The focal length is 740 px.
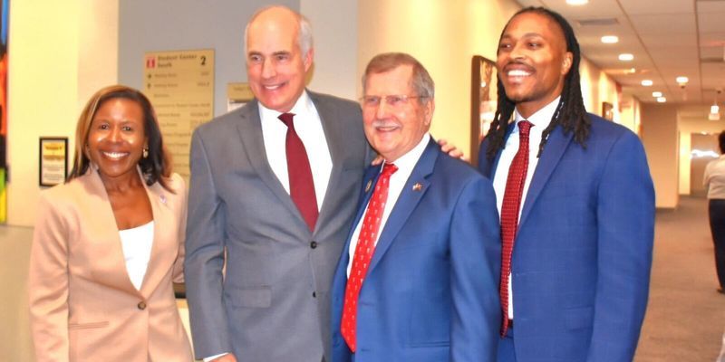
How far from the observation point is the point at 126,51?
4250 mm

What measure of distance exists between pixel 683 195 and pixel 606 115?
20.3m

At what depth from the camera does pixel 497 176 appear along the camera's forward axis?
2105 mm

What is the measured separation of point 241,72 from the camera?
13.0 feet

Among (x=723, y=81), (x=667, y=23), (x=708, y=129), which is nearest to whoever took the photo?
(x=667, y=23)

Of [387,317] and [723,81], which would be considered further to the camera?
[723,81]

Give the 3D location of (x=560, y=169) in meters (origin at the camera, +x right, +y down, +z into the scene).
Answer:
(0.51, -0.03, 1.88)

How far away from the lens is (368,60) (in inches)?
152

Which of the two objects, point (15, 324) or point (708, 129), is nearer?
point (15, 324)

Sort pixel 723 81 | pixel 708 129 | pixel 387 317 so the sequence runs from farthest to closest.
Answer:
pixel 708 129 > pixel 723 81 > pixel 387 317

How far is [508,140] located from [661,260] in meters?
9.57

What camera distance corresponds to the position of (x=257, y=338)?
208 centimetres

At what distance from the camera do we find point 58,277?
2123 millimetres

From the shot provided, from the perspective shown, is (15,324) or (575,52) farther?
(15,324)

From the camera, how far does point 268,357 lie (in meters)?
2.08

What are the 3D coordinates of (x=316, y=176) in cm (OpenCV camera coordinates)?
(-13, -1, 216)

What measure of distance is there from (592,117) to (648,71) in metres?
12.2

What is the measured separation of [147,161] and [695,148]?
32690 millimetres

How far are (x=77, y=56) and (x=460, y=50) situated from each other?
2.75 meters

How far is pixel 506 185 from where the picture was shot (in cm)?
202

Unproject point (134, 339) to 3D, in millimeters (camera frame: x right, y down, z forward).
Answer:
(-685, 478, 2213)

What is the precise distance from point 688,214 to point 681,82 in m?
6.27

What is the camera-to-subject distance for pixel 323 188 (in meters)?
2.14
